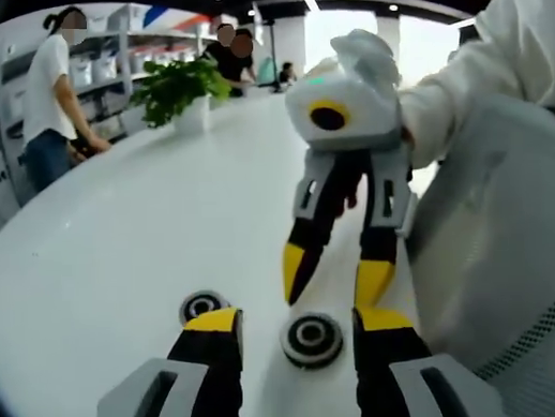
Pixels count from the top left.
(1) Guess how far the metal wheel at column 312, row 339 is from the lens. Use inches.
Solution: roughly 5.2 inches
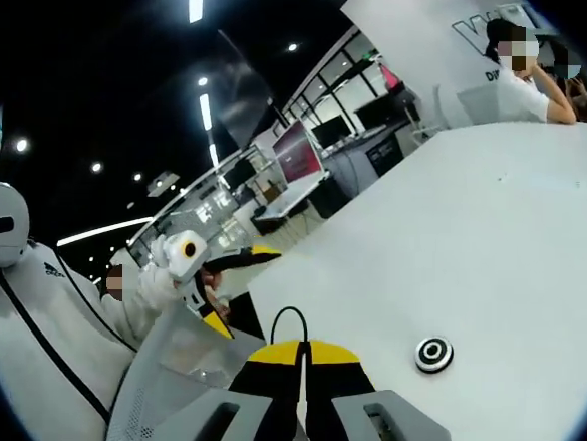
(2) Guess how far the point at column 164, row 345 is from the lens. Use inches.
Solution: roughly 9.5 inches
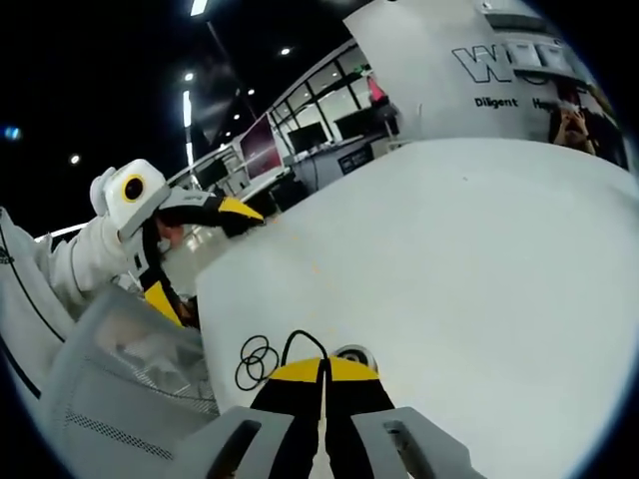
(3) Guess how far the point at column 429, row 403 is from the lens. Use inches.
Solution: roughly 4.4 inches
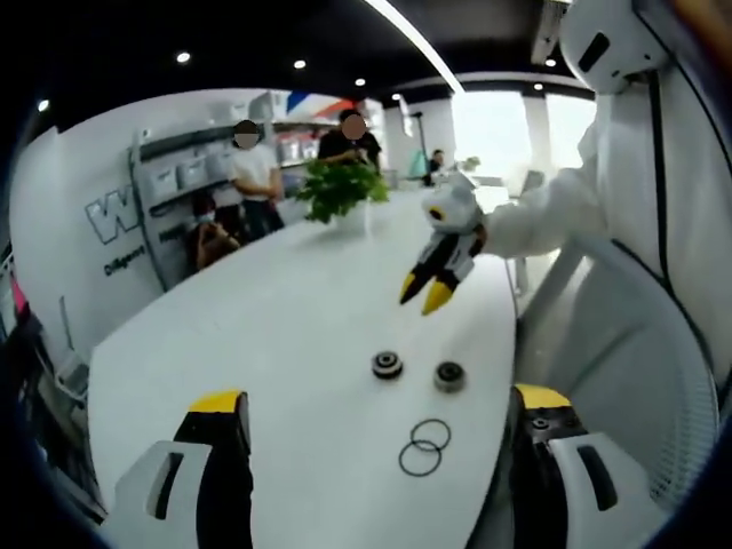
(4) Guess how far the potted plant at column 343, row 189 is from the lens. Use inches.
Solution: roughly 32.6 inches
